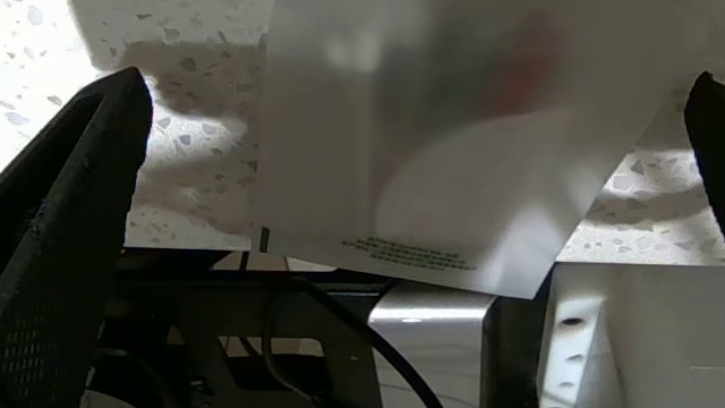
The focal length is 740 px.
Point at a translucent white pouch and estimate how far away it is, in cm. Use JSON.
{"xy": [483, 52], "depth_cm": 11.8}
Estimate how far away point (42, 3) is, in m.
0.127
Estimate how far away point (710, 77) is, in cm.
12.3
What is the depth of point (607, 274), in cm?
31.2
